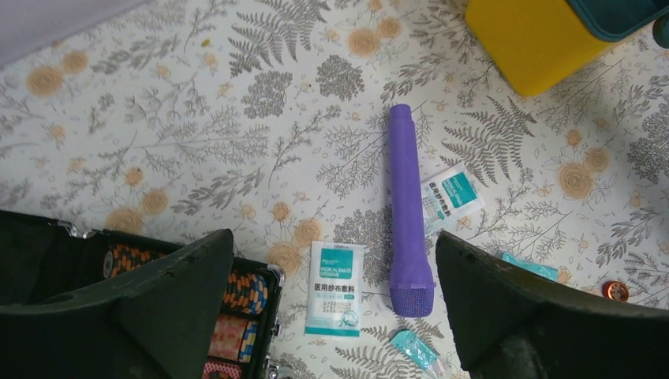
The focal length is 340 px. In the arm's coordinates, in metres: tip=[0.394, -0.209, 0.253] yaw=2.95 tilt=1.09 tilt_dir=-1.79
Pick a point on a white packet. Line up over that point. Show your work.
White packet: at (335, 268)
Where the gripper would land: (320, 255)
Error right in the image ≈ 0.017 m
Error up in the image ≈ -0.014 m
Image right, in the arm's axes = (cos(yaw), sin(yaw)) = (cos(2.95), sin(2.95)) = (-0.982, 0.190)
Image up, in the arm's axes = (-sin(yaw), cos(yaw)) = (-0.190, -0.982)
Move = error right * image right + error up * image up = 0.017 * (-0.982, 0.190) + (-0.014) * (-0.190, -0.982) = (-0.014, 0.017) m
New position = tip + move = (0.394, -0.209) + (-0.014, 0.017) = (0.380, -0.192) m
Length of the move = sqrt((-0.014)^2 + 0.017^2) = 0.022 m
Lined up already (within 0.02 m)? 0.022 >= 0.02, so no
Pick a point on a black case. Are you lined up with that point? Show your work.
Black case: at (68, 264)
Where the gripper would land: (320, 255)
Error right in the image ≈ -0.245 m
Error up in the image ≈ -0.012 m
Image right, in the arm's axes = (cos(yaw), sin(yaw)) = (cos(2.95), sin(2.95)) = (-0.982, 0.190)
Image up, in the arm's axes = (-sin(yaw), cos(yaw)) = (-0.190, -0.982)
Move = error right * image right + error up * image up = -0.245 * (-0.982, 0.190) + (-0.012) * (-0.190, -0.982) = (0.243, -0.035) m
New position = tip + move = (0.394, -0.209) + (0.243, -0.035) = (0.637, -0.244) m
Length of the move = sqrt(0.243^2 + (-0.035)^2) = 0.246 m
Lined up (within 0.02 m)? 0.246 >= 0.02, so no
